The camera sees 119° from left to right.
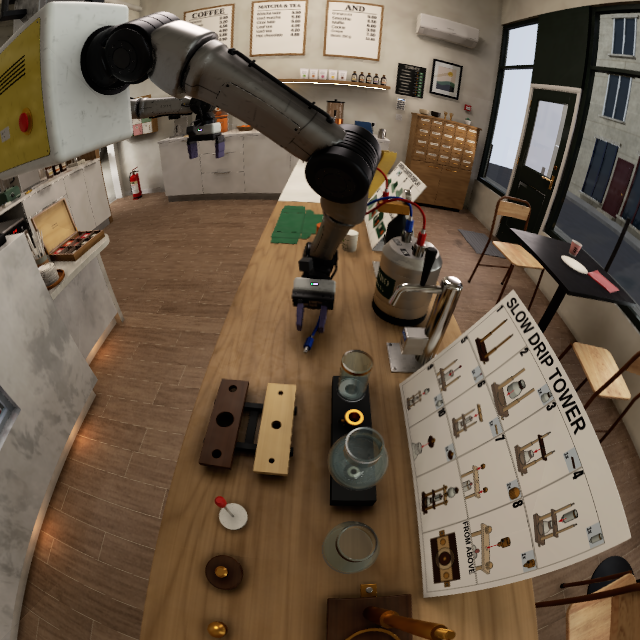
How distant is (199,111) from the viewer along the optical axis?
724mm

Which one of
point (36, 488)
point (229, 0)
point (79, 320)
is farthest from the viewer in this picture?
point (229, 0)

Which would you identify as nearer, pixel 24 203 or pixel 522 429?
pixel 522 429

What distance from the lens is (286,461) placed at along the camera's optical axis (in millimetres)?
463

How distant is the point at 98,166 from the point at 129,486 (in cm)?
353.0

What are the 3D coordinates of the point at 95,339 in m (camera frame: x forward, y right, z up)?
(1.554, -1.395, -0.121)

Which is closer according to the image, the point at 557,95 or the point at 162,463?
the point at 162,463

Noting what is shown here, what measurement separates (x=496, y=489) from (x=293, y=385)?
0.402m

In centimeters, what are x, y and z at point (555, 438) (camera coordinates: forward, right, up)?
(28.4, 29.4, -14.8)

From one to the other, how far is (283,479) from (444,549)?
28.1cm

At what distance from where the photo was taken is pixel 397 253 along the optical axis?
2.202 ft

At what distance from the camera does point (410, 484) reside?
458 mm

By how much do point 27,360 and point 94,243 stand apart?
751 millimetres

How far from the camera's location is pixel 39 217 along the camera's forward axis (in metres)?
1.089

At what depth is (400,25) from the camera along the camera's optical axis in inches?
99.24

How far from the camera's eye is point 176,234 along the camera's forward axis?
291.6 centimetres

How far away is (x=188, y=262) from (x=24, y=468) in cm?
207.1

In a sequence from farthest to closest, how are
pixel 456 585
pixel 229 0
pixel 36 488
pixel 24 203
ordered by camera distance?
pixel 229 0
pixel 24 203
pixel 36 488
pixel 456 585

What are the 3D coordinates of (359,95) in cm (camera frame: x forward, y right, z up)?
(324.0, 51.5, 292.4)

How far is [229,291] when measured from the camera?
2184 millimetres

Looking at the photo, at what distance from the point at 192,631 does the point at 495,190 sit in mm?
4564

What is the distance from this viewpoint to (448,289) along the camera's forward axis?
1.755 feet

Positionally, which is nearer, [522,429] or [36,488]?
[522,429]
